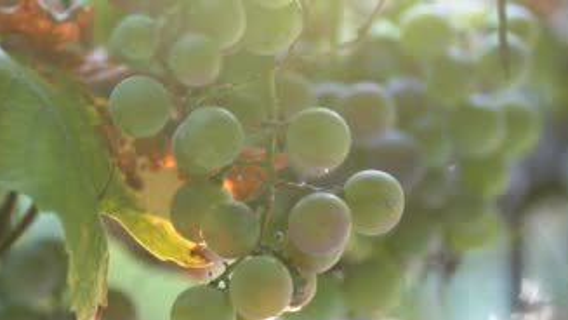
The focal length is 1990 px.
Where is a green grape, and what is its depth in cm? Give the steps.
Pixel: (207, 141)
Opposite edges: (178, 164), (235, 119)
Size in the image = √((235 − 178)² + (164 − 119)²) = 73 px
Real size ≈ 1.4 cm
Distance from the camera = focal length × real size / size in the image = 1990 × 1.4 / 73 = 38.2 cm
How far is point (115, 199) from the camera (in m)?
0.41
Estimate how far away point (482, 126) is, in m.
0.48
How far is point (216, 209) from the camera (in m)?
0.39
